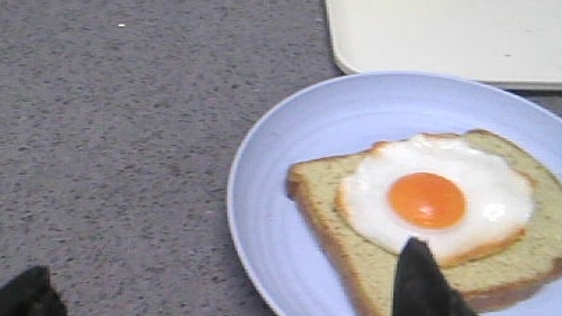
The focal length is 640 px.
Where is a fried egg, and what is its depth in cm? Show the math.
Pixel: (434, 189)
Opposite edges: (360, 160), (514, 239)
Size in pixels = √((514 − 360)² + (239 − 160)²) = 173 px
Physical size ≈ 8.8 cm
Depth = focal length × physical size ÷ size in pixels = 640 × 8.8 ÷ 173 = 32.6 cm
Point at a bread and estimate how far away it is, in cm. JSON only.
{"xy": [495, 281], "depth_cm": 31.5}
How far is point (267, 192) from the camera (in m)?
0.366
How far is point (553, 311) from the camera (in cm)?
33.0
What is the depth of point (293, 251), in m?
0.345
